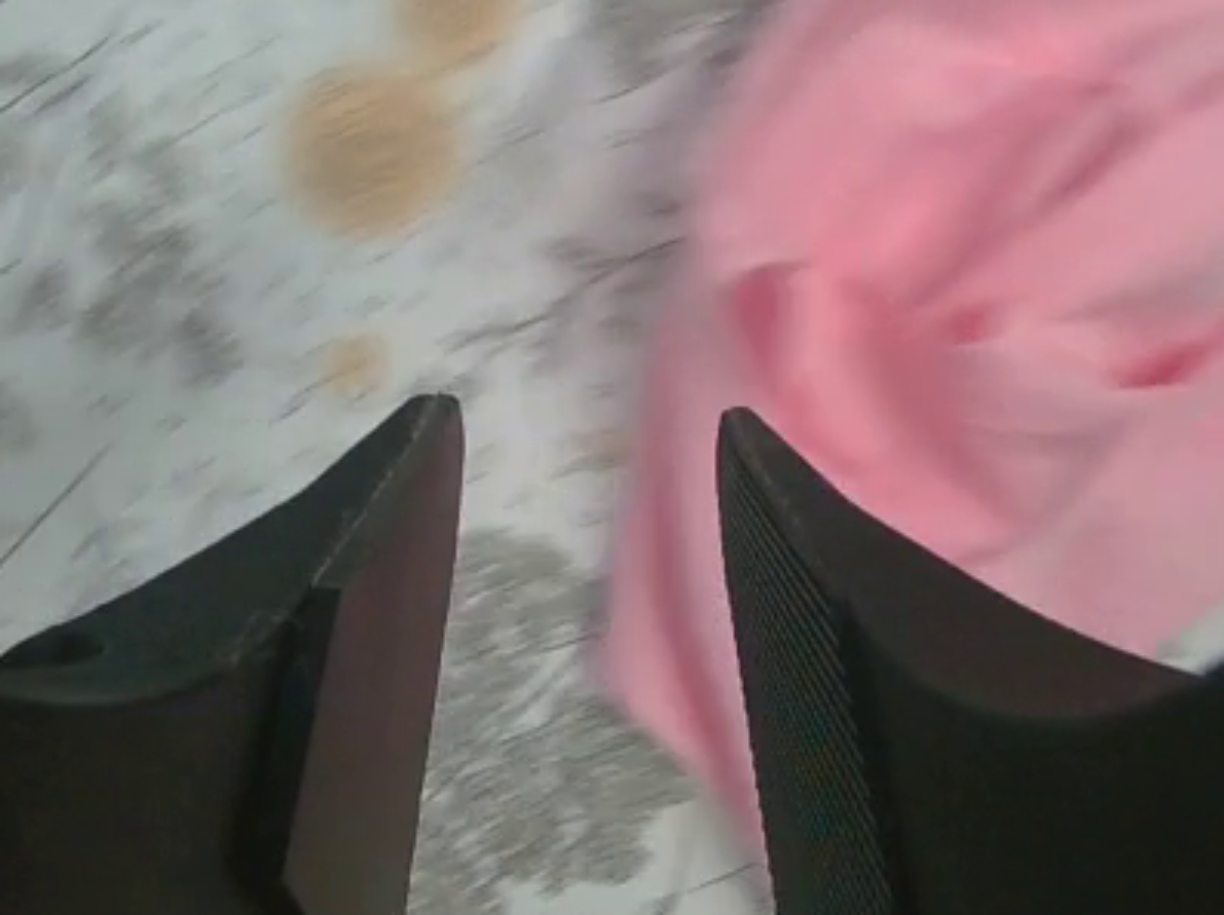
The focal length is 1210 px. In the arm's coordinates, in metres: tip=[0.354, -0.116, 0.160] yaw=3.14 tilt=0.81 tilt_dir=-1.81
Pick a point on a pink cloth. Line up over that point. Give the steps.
Pink cloth: at (1157, 149)
Spot straight below the gripper: (442, 302)
Offset right in the image ≈ 0.193 m
Offset up in the image ≈ 0.038 m
Image right, in the arm's axes = (cos(yaw), sin(yaw)) = (cos(3.14), sin(3.14)) = (-1.000, 0.002)
Image up, in the arm's axes = (-sin(yaw), cos(yaw)) = (-0.002, -1.000)
Move = offset right × image right + offset up × image up = 0.193 × (-1.000, 0.002) + 0.038 × (-0.002, -1.000) = (-0.193, -0.038) m
Goal = tip + move = (0.354, -0.116) + (-0.193, -0.038) = (0.161, -0.154) m
Distance to move = √((-0.193)² + (-0.038)²) = 0.197 m
Already lined up (within 0.02 m)? 0.197 ≥ 0.02, so no
